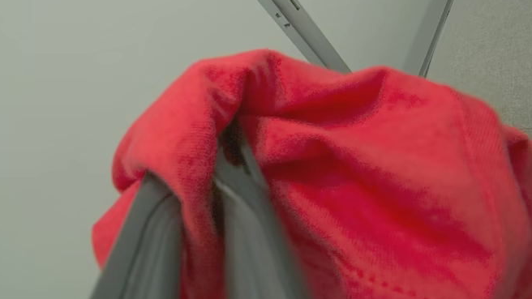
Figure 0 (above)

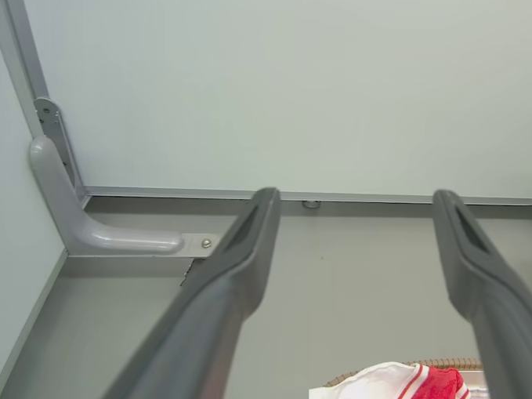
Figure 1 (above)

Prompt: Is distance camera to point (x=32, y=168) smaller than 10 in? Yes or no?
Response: No.

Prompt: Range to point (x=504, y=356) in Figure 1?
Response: 2.4 in.

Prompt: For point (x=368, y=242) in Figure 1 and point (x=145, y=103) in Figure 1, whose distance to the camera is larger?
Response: Point (x=368, y=242) in Figure 1.

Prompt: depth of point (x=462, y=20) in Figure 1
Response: 19.9 in.

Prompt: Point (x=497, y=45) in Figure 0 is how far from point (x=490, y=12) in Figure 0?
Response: 3.1 in.

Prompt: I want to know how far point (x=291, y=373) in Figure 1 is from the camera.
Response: 21.9 in.

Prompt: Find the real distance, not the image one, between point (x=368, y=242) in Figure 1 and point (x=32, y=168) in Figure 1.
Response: 21.5 in.

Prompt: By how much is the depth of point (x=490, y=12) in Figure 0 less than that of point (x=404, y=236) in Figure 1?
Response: 5.2 in.

